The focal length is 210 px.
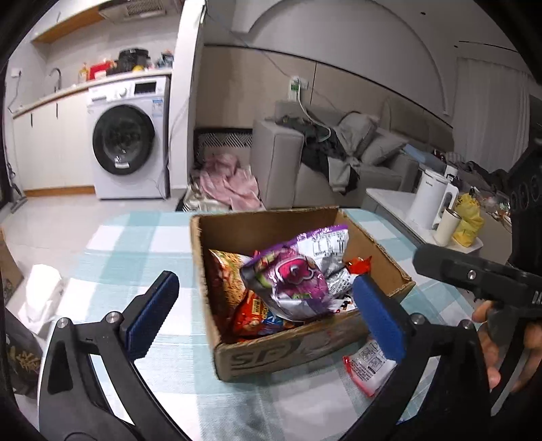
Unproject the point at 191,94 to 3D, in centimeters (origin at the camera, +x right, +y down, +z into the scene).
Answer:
(-59.5, -94.7, 139.2)

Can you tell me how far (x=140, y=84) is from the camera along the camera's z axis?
1097mm

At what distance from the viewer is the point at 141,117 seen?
3.965ft

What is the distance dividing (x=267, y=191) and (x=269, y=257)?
1.43 meters

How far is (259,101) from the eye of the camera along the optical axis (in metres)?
1.87

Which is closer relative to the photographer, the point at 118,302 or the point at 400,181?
the point at 118,302

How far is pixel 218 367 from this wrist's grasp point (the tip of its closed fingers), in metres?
0.11

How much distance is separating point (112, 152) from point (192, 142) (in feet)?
2.78

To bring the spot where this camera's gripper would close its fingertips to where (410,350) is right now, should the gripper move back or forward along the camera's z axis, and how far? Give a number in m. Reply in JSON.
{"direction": "back", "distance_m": 0.084}

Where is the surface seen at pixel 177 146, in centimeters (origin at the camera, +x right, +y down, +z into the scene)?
(-71.0, -53.8, 149.9)

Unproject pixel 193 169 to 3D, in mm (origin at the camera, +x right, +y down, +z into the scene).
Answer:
(-716, -435, 1929)

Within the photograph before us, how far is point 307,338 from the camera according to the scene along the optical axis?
0.497 feet

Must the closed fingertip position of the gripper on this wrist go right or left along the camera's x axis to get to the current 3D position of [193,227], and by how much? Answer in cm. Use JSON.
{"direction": "left", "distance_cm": 8.8}

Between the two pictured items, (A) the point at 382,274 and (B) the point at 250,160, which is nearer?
(A) the point at 382,274

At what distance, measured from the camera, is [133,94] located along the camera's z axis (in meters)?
1.12

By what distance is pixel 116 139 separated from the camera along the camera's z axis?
1.28 meters

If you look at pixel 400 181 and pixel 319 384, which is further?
pixel 400 181

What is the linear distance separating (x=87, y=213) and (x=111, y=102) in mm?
926

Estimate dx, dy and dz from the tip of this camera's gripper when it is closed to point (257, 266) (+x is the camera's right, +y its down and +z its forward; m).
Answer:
(-0.006, 0.006, 0.027)

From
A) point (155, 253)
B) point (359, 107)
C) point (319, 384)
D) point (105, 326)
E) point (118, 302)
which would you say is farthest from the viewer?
point (359, 107)

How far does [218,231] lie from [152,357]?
0.653ft

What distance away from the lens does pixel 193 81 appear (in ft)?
4.44

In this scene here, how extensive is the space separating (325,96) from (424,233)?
1.82 meters

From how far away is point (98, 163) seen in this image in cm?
130.7

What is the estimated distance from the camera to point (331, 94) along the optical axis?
196.5 centimetres

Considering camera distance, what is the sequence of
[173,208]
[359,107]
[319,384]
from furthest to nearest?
[359,107] → [173,208] → [319,384]

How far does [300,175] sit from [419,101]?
8.881 feet
